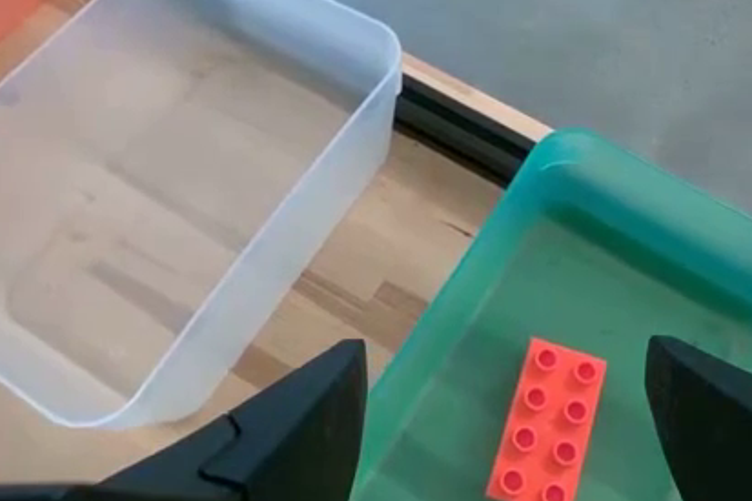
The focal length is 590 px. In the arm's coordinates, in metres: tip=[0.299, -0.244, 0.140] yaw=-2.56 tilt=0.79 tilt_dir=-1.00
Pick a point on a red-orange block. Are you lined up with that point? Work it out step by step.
Red-orange block: at (532, 483)
Going straight down, the gripper lands at: (477, 454)
Offset right in the image ≈ 0.020 m
Offset up in the image ≈ -0.014 m
Image right, in the arm's axes = (cos(yaw), sin(yaw)) = (cos(-2.56), sin(-2.56)) = (-0.836, -0.549)
Image up, in the arm's axes = (-sin(yaw), cos(yaw)) = (0.549, -0.836)
Move = offset right · image right + offset up · image up = 0.020 · (-0.836, -0.549) + (-0.014) · (0.549, -0.836) = (-0.024, 0.001) m
Goal = tip + move = (0.299, -0.244) + (-0.024, 0.001) = (0.275, -0.243) m
Distance to move = √((-0.024)² + 0.001²) = 0.024 m
Lined up (within 0.02 m)? 0.024 ≥ 0.02, so no
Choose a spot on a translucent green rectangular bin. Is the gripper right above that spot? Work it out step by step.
Translucent green rectangular bin: at (614, 259)
Going straight down, the gripper lands at: (477, 454)
Offset right in the image ≈ 0.065 m
Offset up in the image ≈ 0.086 m
Image right, in the arm's axes = (cos(yaw), sin(yaw)) = (cos(-2.56), sin(-2.56)) = (-0.836, -0.549)
Image up, in the arm's axes = (-sin(yaw), cos(yaw)) = (0.549, -0.836)
Move = offset right · image right + offset up · image up = 0.065 · (-0.836, -0.549) + 0.086 · (0.549, -0.836) = (-0.007, -0.108) m
Goal = tip + move = (0.299, -0.244) + (-0.007, -0.108) = (0.292, -0.352) m
Distance to move = √((-0.007)² + (-0.108)²) = 0.108 m
Lined up (within 0.02 m)? 0.108 ≥ 0.02, so no
